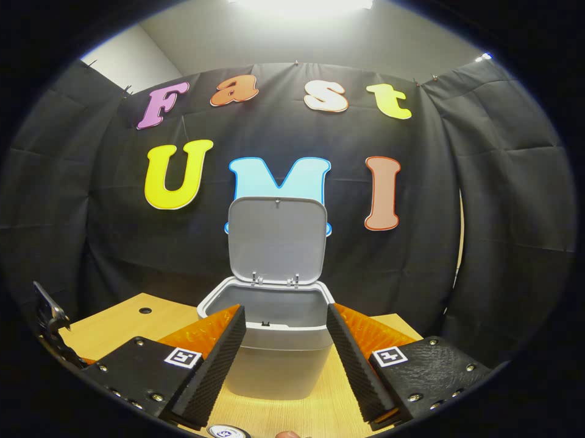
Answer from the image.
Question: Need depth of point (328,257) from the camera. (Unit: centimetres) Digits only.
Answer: 63.4

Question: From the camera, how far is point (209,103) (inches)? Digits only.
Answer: 24.9

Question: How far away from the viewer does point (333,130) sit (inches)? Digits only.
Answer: 24.6

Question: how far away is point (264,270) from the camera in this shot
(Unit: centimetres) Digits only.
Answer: 39.4

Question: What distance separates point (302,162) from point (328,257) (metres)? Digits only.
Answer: 0.366

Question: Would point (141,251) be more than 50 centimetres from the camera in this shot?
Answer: yep

